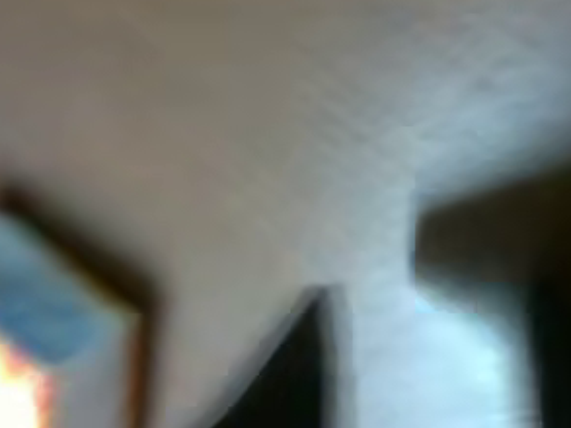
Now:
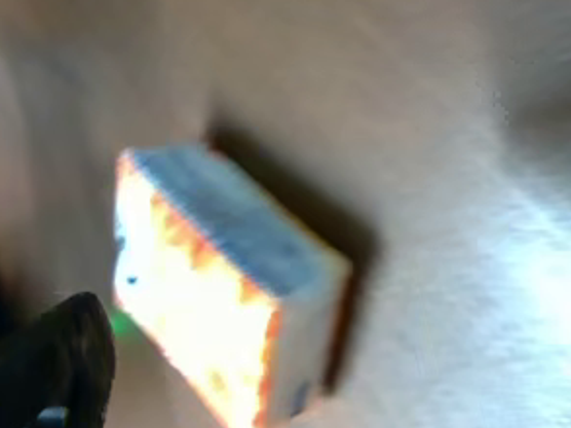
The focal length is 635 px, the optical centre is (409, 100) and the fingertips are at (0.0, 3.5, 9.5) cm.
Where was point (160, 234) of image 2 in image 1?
out of view
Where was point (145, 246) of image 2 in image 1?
out of view
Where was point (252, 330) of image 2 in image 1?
[24, 405]
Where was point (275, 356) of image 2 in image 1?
[56, 427]
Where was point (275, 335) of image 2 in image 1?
[52, 405]
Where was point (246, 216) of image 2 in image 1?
[19, 281]
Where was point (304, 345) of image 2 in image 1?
[95, 405]
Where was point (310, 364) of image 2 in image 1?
[108, 423]
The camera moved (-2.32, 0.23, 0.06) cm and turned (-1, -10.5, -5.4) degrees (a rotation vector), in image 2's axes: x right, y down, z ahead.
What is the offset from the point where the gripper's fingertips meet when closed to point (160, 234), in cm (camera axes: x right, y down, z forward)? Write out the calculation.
Same point in image 1: out of view, so can't triangulate
Depth by eye ≈ 17.1 cm
Right of the camera = (x − centre x) × depth / focal length = (160 − 409) × 17.1 / 635 = -6.7 cm
Down from the camera = (y − centre y) × depth / focal length = (234 − 100) × 17.1 / 635 = 3.6 cm
From the fingertips = (right, down, depth) − fingertips = (-6.7, 3.6, 17.1) − (0.0, 3.5, 9.5) = (-6.7, 0.1, 7.6) cm
Between the fingers? no
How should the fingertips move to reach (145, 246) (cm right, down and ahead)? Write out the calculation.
Same point in image 1: out of view, so can't triangulate
Depth by eye ≈ 17.8 cm
Right of the camera = (x − centre x) × depth / focal length = (145 − 409) × 17.8 / 635 = -7.4 cm
Down from the camera = (y − centre y) × depth / focal length = (246 − 100) × 17.8 / 635 = 4.1 cm
From the fingertips = (right, down, depth) − fingertips = (-7.4, 4.1, 17.8) − (0.0, 3.5, 9.5) = (-7.4, 0.6, 8.3) cm
Between the fingers? no
